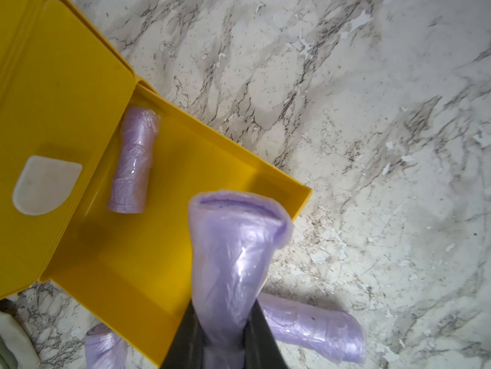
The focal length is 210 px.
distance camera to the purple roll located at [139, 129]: 20.8 centimeters
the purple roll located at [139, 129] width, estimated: 3.2 centimeters
